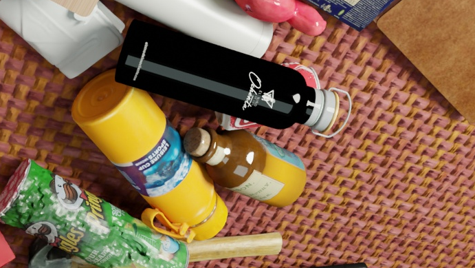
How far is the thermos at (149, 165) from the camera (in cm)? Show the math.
Opposite edges: (91, 79), (208, 238)
Real size across the line of sight ≈ 21.8 cm
Size in pixels = √((208 − 91)² + (238 − 79)²) = 197 px
Focal length ≈ 630 px
Depth = focal length × real size / size in pixels = 630 × 21.8 / 197 = 69.7 cm
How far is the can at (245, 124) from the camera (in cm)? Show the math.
Opposite edges: (220, 126), (313, 68)
Real size across the line of sight ≈ 11.7 cm
Size in pixels = √((313 − 220)² + (126 − 68)²) = 110 px
Depth = focal length × real size / size in pixels = 630 × 11.7 / 110 = 67.0 cm
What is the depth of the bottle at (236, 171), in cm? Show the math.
Opposite edges: (183, 138), (305, 184)
Real size across the line of sight ≈ 14.6 cm
Size in pixels = √((305 − 183)² + (184 − 138)²) = 130 px
Depth = focal length × real size / size in pixels = 630 × 14.6 / 130 = 70.8 cm
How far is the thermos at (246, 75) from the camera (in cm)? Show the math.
Opposite edges: (121, 48), (348, 117)
Real size across the line of sight ≈ 22.7 cm
Size in pixels = √((348 − 121)² + (117 − 48)²) = 237 px
Depth = focal length × real size / size in pixels = 630 × 22.7 / 237 = 60.3 cm
